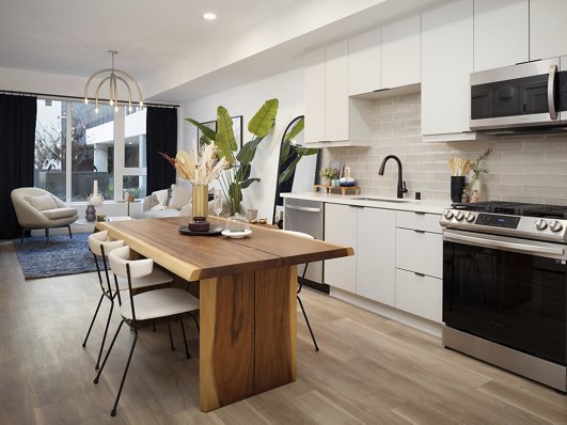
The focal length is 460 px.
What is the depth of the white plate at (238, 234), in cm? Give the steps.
Opposite edges: (221, 233), (252, 233)
Real size: about 19.7 cm
Apparent size = 252 - 221 = 31 px
Depth = focal length * real size / apparent size = 460 * 19.7 / 31 = 292.3 cm
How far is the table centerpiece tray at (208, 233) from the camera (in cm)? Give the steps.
Opposite edges: (178, 230), (222, 230)
Real size: about 29.7 cm
Apparent size = 222 - 178 = 44 px
Depth = focal length * real size / apparent size = 460 * 29.7 / 44 = 310.5 cm
